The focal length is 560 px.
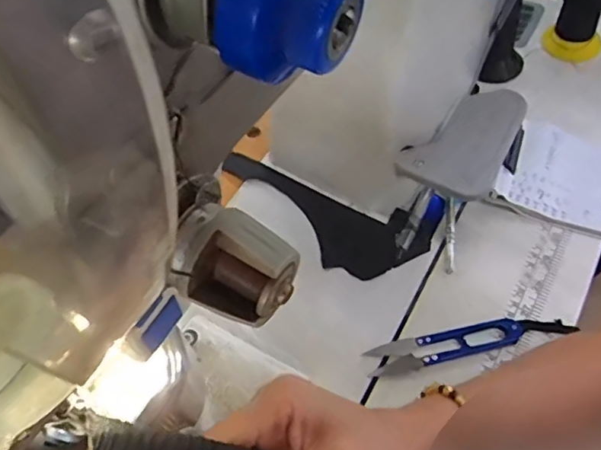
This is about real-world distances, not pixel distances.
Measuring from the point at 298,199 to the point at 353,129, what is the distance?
0.107 metres

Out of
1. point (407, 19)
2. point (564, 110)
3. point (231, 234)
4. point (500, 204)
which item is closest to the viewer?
point (231, 234)

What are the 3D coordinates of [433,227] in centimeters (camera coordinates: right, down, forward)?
(11.9, 0.2, 49.4)

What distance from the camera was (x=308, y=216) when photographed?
1.634 feet

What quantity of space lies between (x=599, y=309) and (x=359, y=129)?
4.746ft

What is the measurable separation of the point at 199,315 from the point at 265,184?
0.440 ft

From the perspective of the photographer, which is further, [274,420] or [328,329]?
[328,329]

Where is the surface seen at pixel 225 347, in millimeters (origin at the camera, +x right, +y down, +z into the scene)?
(-55, 92, 428)

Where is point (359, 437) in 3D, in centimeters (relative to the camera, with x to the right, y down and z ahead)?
(2.5, 9.1, 24.2)

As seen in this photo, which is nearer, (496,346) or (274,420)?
(274,420)

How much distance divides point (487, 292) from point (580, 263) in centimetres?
8.6

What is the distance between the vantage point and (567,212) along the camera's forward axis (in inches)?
18.87

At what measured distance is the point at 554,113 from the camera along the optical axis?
25.85 inches

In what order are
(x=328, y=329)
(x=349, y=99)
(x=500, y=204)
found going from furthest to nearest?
(x=500, y=204), (x=328, y=329), (x=349, y=99)

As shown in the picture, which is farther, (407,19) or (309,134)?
(309,134)

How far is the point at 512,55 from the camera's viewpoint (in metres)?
0.611

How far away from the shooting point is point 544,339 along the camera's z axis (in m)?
0.422

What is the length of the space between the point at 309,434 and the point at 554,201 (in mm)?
350

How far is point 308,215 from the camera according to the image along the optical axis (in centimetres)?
49.9

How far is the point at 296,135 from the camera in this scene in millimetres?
464

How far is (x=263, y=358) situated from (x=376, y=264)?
0.118 m

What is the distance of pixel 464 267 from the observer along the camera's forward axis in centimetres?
46.3

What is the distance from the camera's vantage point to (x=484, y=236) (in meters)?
0.487
